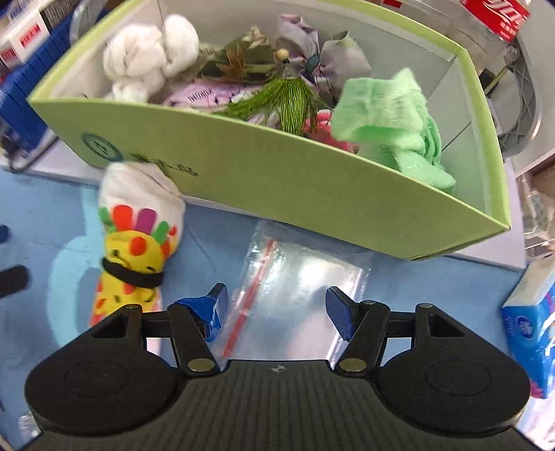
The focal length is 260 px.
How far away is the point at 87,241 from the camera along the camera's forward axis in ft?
0.556

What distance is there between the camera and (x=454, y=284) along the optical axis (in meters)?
0.176

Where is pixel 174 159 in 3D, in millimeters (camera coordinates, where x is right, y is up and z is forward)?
(-54, 35, 122)

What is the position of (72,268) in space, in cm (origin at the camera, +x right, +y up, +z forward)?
(-17.2, -3.4, 16.2)

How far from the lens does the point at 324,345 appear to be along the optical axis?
0.158 metres

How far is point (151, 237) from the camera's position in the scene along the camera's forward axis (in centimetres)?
13.0

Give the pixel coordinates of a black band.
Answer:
(134, 275)

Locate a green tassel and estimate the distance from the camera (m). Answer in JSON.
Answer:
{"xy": [287, 101], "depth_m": 0.153}

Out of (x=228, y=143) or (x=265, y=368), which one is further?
(x=228, y=143)

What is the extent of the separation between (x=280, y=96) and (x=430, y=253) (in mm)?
137

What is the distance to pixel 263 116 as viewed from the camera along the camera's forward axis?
5.99 inches

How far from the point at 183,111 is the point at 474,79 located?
17.7 cm

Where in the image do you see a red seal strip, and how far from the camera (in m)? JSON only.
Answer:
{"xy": [249, 296], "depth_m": 0.167}

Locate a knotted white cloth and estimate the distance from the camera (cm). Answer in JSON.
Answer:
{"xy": [149, 58], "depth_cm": 12.6}

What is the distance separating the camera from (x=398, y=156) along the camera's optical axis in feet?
0.319

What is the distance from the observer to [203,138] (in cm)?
9.7

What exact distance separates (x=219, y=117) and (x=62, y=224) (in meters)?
0.198

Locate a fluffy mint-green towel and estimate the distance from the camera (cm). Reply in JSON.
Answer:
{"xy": [391, 115], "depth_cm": 8.5}

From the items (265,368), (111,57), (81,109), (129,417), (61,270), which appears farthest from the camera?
(61,270)

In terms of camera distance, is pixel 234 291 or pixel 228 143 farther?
pixel 234 291

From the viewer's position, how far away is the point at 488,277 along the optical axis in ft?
0.585

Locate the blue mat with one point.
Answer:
(51, 208)

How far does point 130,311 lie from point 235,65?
0.155m
